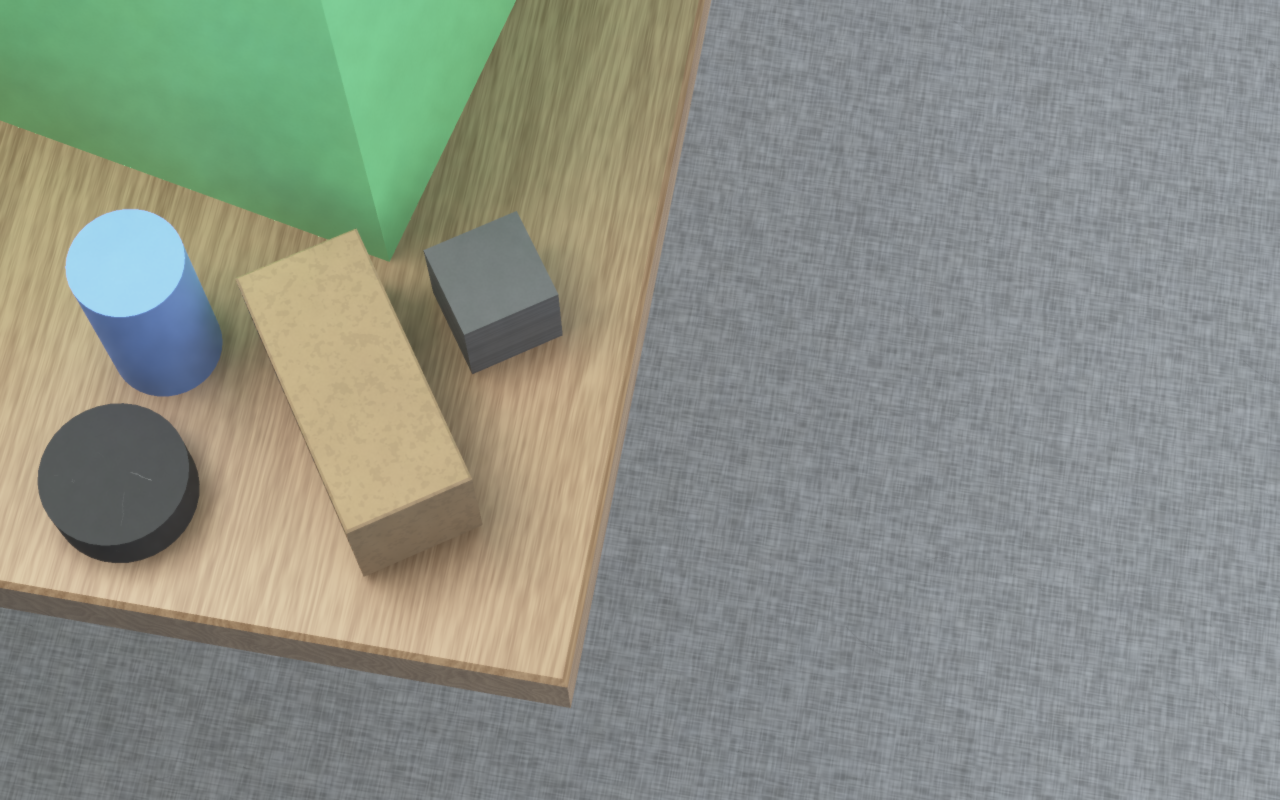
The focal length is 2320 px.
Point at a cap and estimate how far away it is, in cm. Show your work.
Pixel: (118, 483)
Edge pixels: (78, 414), (157, 552)
Size in pixels = √((157 - 78)² + (552 - 414)²) = 159 px
True size ≈ 5.2 cm
Distance = focal length · true size / size in pixels = 2320 · 5.2 / 159 = 75.9 cm
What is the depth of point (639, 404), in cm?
147.0
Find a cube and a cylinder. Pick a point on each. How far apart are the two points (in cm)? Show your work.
Cube: at (494, 292), depth ≈ 74.9 cm
Cylinder: at (145, 301), depth ≈ 71.4 cm
Difference across the image ≈ 10.5 cm
Depth difference = 74.9 - 71.4 = 3.5 cm
Straight-line distance = √(difference across the image² + depth difference²) = √(10.5² + 3.5²) = 11.1 cm
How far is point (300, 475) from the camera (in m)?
0.76
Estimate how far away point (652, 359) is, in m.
1.48
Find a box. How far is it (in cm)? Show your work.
Pixel: (361, 402)
Edge pixels: (298, 253), (426, 548)
Size in pixels = √((426 - 298)² + (548 - 253)²) = 322 px
True size ≈ 10.3 cm
Distance = focal length · true size / size in pixels = 2320 · 10.3 / 322 = 74.2 cm
